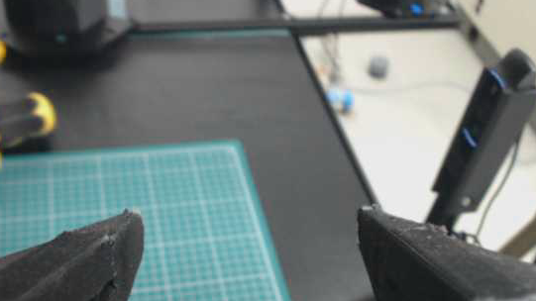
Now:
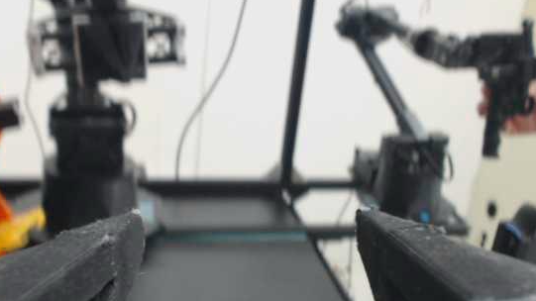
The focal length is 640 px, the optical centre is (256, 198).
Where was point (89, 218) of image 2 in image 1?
[56, 16]
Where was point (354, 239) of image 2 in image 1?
[339, 32]
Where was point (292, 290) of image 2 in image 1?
[272, 95]
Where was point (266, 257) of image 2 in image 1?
[245, 57]
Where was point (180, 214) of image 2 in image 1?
[155, 4]
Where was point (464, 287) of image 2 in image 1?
on the gripper
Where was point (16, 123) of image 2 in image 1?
out of view
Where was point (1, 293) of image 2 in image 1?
on the gripper
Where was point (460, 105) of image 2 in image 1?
out of view
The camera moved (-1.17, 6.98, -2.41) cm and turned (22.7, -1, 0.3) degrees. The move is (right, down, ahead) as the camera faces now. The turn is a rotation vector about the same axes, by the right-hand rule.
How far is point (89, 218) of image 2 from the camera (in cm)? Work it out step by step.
Match in image 1: (56, 16)
Lens distortion: small
Corrected for the turn = (56, 16) rotated by (-22.7, 1, -0.3) degrees = (74, 276)
Parallax in y = 276 - 218 = 58 px
Pixels from centre = 276 - 198 = 78 px
Depth = (focal length * move down - pixels from centre * move ahead) / parallax = (640 * 6.98 - 78 * (-2.41)) / 58 = (4467.2 - (-187.98)) / 58 = 4655.18 / 58 = 80.3 cm
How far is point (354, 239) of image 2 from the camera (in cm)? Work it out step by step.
Match in image 1: (339, 32)
Lens distortion: small
Corrected for the turn = (339, 32) rotated by (-22.7, 1, -0.3) degrees = (348, 289)
Parallax in y = 289 - 239 = 50 px
Pixels from centre = 289 - 198 = 91 px
Depth = (focal length * move down - pixels from centre * move ahead) / parallax = (640 * 6.98 - 91 * (-2.41)) / 50 = (4467.2 - (-219.31)) / 50 = 4686.51 / 50 = 93.7 cm
